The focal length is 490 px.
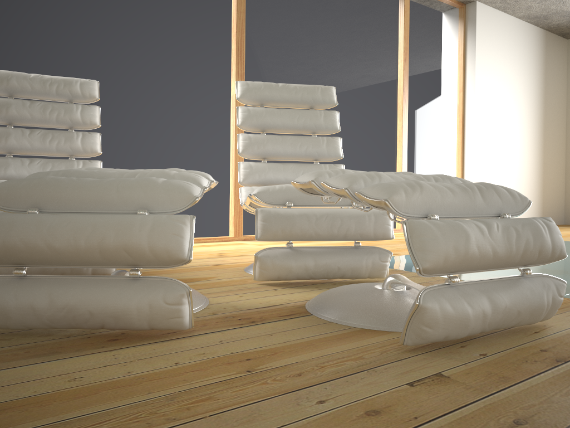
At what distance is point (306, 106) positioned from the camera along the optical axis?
108 inches

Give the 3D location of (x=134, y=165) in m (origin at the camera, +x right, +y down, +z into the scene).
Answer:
(-0.99, -0.22, 3.25)

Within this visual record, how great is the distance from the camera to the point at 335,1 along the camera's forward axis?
4281 mm

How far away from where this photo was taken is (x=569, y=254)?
10.1 ft

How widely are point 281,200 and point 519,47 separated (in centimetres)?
506

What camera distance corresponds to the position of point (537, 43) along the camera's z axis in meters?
6.06

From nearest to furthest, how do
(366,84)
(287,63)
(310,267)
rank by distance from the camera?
(310,267), (287,63), (366,84)

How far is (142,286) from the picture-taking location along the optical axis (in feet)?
3.93

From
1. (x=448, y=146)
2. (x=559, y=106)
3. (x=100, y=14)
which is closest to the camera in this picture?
(x=100, y=14)

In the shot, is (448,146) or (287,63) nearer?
(287,63)

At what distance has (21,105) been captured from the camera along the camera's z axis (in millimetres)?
2453

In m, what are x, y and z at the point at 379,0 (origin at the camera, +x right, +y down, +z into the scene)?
(0.88, -1.85, 4.61)

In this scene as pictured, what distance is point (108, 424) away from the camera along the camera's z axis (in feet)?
2.48

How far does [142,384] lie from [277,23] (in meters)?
3.47

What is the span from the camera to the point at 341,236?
1.93 m

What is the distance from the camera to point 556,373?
3.28 ft

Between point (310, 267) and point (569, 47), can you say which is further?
point (569, 47)

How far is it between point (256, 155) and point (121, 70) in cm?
127

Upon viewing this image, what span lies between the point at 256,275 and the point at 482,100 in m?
4.34

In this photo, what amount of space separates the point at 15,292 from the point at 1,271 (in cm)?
74

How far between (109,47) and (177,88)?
50 centimetres

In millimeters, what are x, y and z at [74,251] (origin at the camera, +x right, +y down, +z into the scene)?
(-501, 123, 1173)

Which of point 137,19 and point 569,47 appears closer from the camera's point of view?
point 137,19
